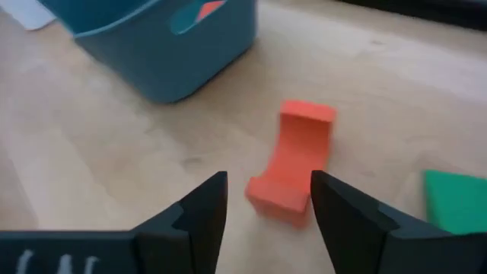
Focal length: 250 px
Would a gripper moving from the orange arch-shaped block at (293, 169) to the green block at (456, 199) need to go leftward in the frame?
No.
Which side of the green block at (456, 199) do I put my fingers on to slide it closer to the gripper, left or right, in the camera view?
Right.
